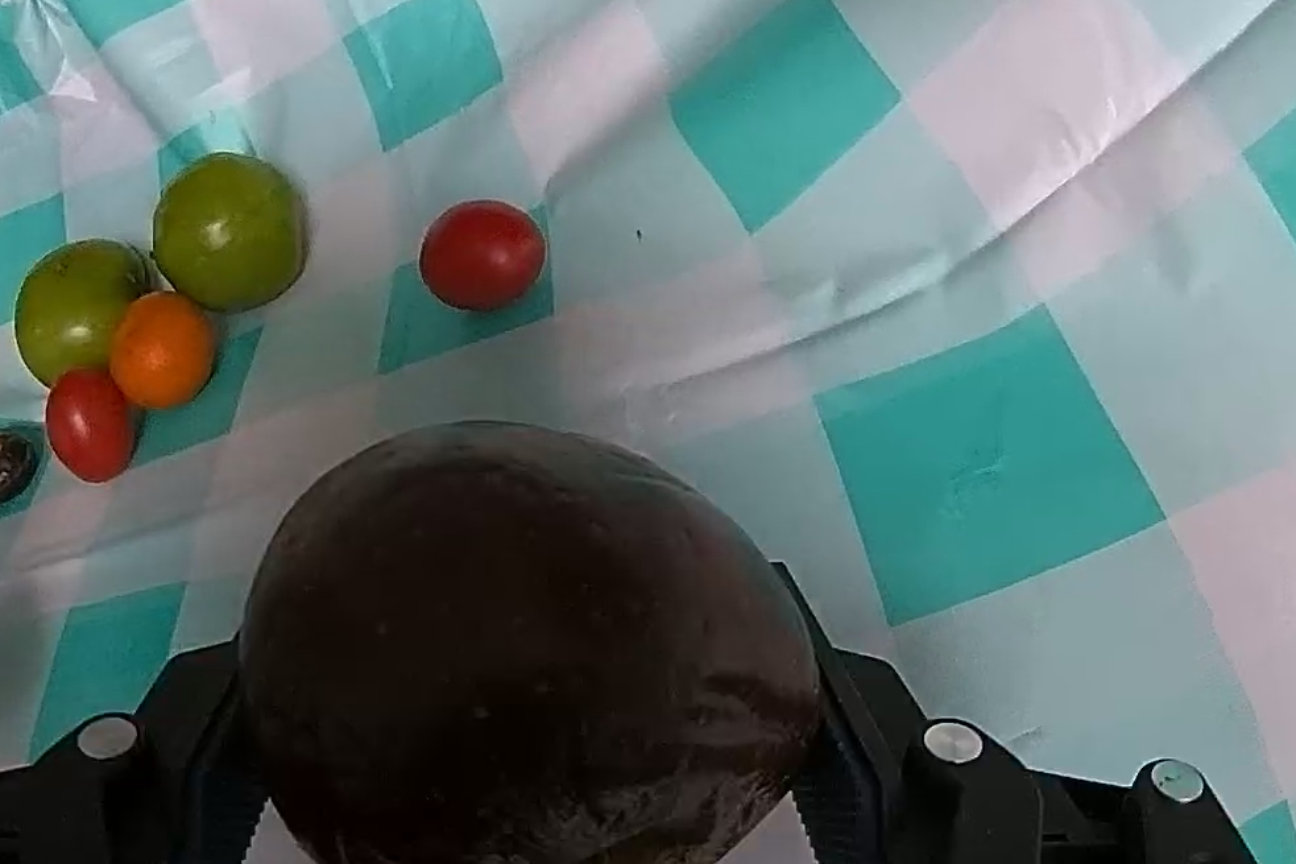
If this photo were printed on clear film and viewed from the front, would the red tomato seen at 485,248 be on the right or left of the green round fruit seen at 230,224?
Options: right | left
right

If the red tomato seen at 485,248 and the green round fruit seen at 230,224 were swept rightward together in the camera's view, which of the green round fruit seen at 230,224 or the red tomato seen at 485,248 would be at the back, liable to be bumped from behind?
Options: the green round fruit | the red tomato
the green round fruit

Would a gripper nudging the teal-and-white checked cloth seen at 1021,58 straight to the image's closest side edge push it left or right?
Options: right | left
right

